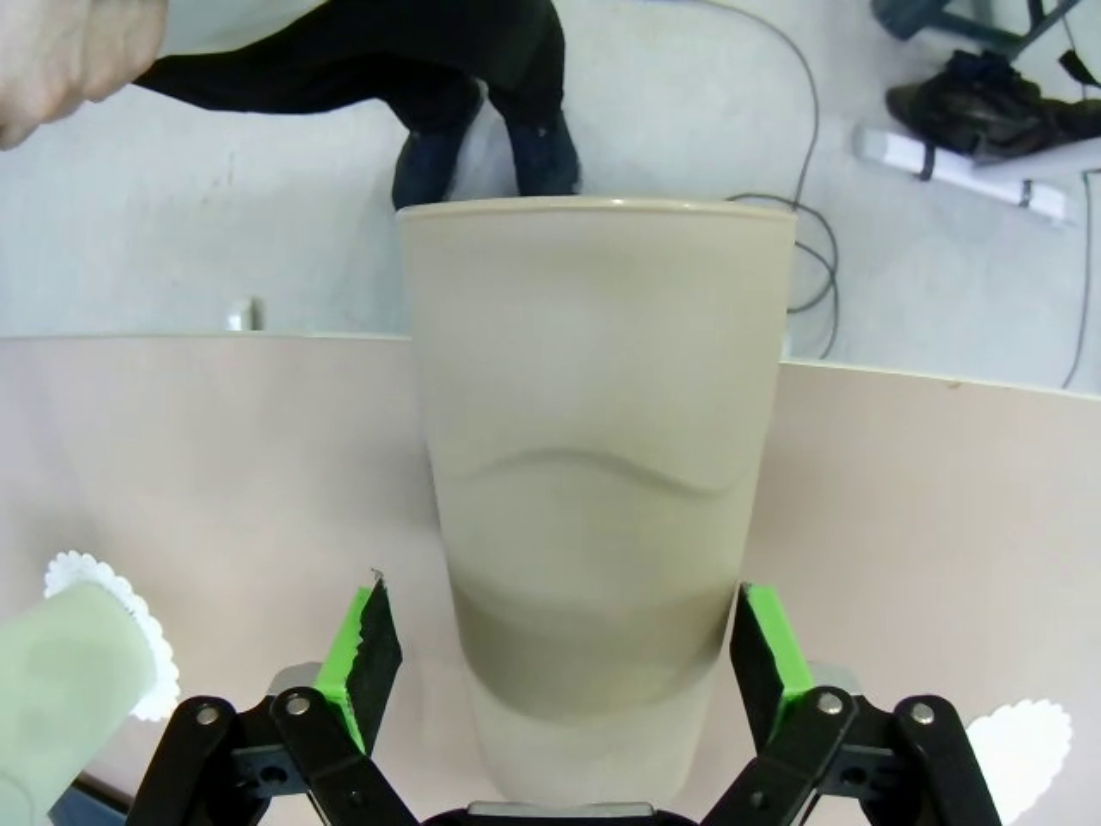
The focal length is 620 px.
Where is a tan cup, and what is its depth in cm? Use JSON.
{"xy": [596, 394], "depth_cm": 10.4}
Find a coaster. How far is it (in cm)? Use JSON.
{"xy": [153, 644], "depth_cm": 23.8}
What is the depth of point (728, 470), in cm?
11.6
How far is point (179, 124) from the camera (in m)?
1.067
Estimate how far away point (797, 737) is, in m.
0.083
